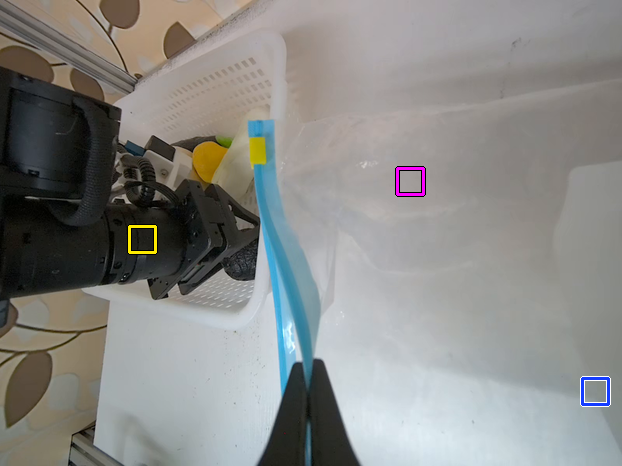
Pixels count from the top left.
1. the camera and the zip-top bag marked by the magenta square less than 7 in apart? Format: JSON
{"value": false}
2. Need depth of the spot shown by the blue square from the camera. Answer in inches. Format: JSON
{"value_in": 7.3}
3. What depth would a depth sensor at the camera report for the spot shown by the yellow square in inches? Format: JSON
{"value_in": 7.5}
